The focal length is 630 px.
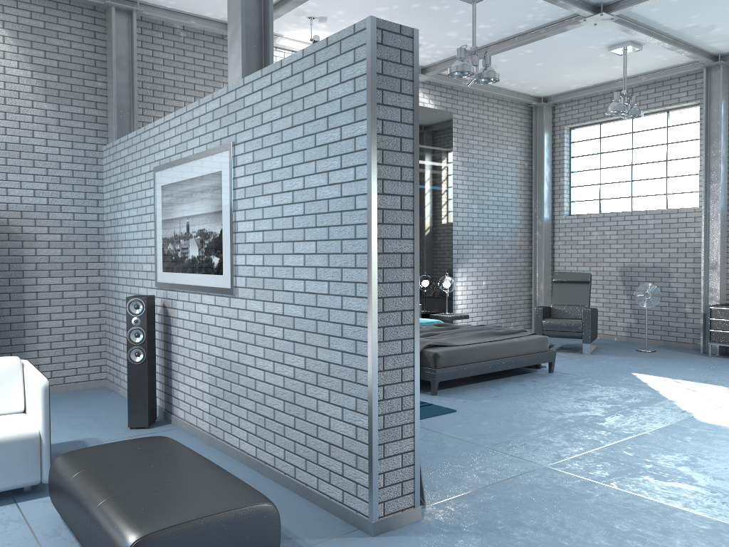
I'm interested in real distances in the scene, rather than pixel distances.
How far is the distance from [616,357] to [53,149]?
23.4 feet

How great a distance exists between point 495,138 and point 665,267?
3280mm

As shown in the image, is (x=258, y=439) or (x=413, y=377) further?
(x=258, y=439)

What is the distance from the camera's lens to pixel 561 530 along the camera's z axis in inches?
123

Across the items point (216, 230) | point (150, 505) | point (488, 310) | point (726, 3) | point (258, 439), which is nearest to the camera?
point (150, 505)

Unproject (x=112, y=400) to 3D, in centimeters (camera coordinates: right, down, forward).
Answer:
(-239, 120, 597)

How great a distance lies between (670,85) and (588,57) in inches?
63.5

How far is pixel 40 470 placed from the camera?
361 cm

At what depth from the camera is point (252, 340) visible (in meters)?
4.02

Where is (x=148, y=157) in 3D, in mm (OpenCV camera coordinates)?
(-1872, -1002, 5469)

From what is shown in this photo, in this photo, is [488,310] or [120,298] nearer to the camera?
[120,298]

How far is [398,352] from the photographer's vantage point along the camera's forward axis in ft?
10.3

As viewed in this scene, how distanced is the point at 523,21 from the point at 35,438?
6.37 meters

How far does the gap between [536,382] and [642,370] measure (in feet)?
5.13

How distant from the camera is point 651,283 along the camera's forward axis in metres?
9.47

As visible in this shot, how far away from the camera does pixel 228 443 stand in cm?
434

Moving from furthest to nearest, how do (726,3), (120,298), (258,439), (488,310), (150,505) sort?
(488,310) → (726,3) → (120,298) → (258,439) → (150,505)

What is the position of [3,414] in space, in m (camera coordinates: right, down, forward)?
(-2.29, 0.90, 4.01)

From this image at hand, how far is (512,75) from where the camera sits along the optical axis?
9.29 m

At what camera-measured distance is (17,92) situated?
6.07m

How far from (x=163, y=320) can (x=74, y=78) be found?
289 centimetres

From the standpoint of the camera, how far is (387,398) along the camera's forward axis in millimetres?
3110

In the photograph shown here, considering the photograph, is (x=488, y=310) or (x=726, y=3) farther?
(x=488, y=310)
